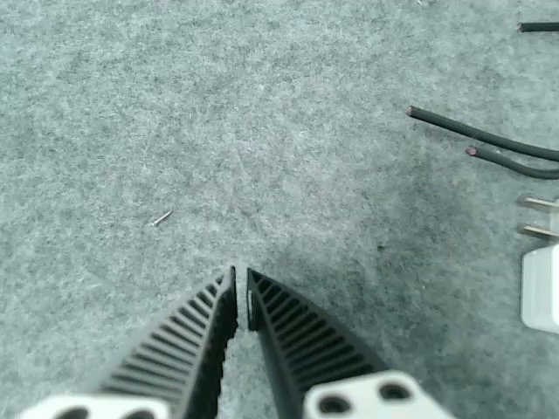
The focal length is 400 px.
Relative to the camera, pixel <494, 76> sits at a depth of 0.15 m.
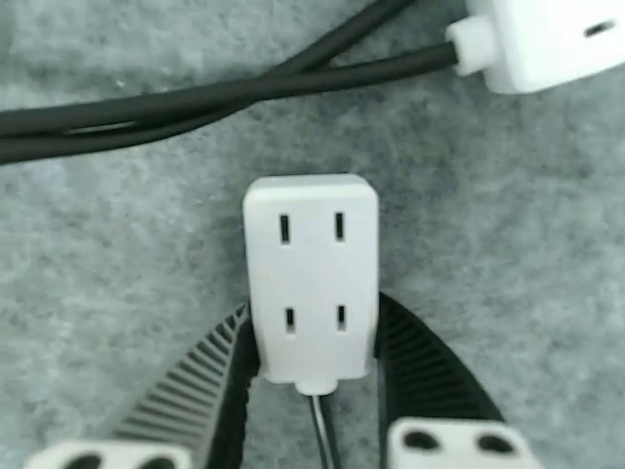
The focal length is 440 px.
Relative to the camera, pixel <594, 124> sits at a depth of 0.10 m.
